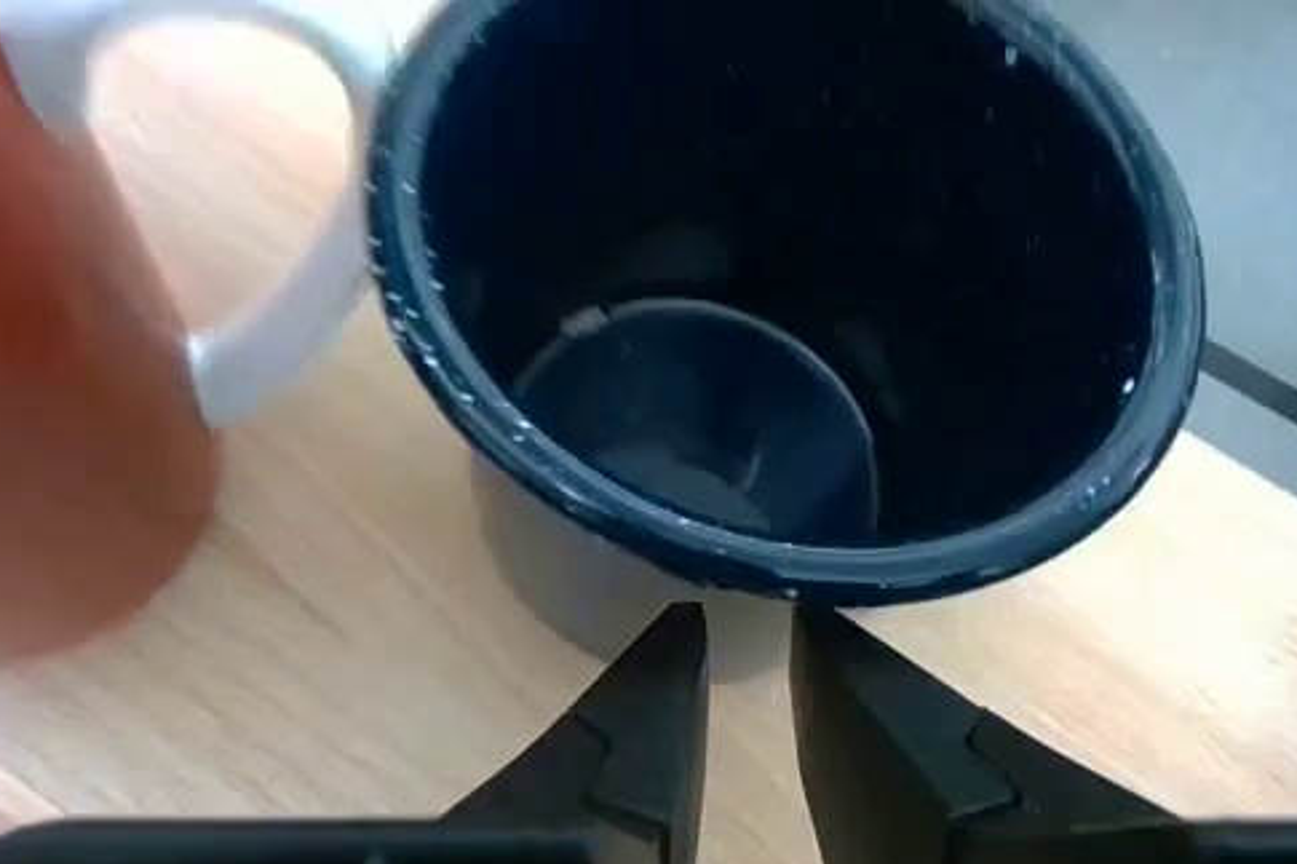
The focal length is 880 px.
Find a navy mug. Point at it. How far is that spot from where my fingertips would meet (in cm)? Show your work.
Where the fingertips would meet: pixel (766, 635), depth ≈ 10.9 cm
Navy mug: pixel (782, 282), depth ≈ 15.4 cm
Ahead = object depth − fingertip depth = 15.4 − 10.9 = 4.5 cm
Right of the fingertips ≈ 0.7 cm
Down from the fingertips ≈ -5.4 cm
Distance = √(ahead² + right² + down²) = √(4.5² + 0.7² + (-5.4)²) = 7.1 cm
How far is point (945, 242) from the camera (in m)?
0.134
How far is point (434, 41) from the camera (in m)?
0.099
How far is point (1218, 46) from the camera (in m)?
1.633
